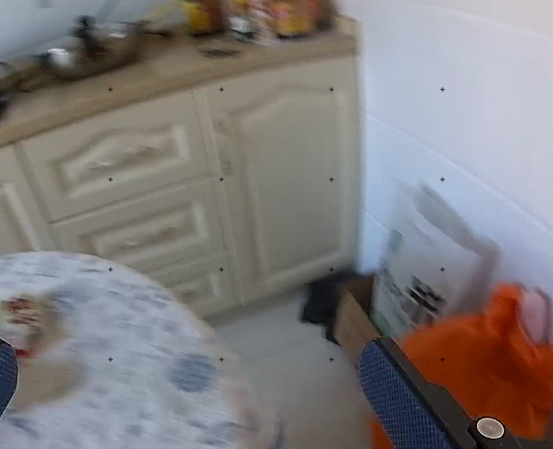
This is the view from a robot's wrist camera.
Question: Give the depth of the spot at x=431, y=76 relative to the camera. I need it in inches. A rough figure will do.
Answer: approximately 30 inches

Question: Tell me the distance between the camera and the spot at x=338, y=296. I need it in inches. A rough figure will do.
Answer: approximately 43 inches

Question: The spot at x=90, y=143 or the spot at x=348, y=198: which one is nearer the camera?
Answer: the spot at x=90, y=143

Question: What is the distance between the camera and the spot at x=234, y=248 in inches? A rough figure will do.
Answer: approximately 44 inches

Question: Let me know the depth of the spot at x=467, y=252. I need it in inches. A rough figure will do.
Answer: approximately 28 inches

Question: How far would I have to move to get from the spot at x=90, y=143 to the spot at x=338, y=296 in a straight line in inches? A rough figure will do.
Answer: approximately 29 inches

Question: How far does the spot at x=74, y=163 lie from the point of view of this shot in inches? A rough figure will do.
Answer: approximately 32 inches

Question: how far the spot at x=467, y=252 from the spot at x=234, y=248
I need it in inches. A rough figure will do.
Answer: approximately 24 inches

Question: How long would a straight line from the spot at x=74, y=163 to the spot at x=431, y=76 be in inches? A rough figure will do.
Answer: approximately 30 inches

